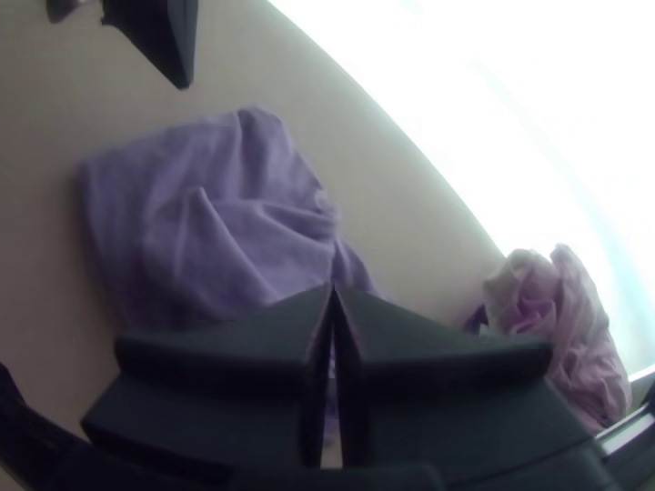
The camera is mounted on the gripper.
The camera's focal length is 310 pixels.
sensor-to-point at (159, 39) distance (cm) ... 13.8
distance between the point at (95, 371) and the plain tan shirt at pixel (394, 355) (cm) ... Not in frame
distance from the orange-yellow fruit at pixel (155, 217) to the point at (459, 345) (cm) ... Orange-yellow fruit not found
